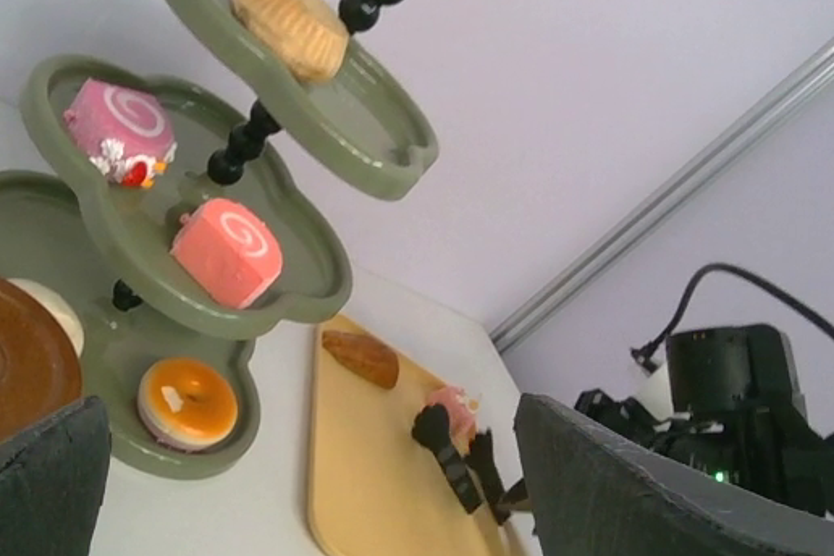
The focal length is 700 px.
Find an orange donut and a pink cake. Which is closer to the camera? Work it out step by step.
Orange donut: at (186, 396), depth ≈ 47.3 cm
Pink cake: at (228, 254), depth ≈ 38.8 cm
Compare the depths: 38.8 < 47.3
Answer: pink cake
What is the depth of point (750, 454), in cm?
41.2
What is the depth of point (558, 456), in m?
0.126
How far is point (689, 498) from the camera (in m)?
0.089
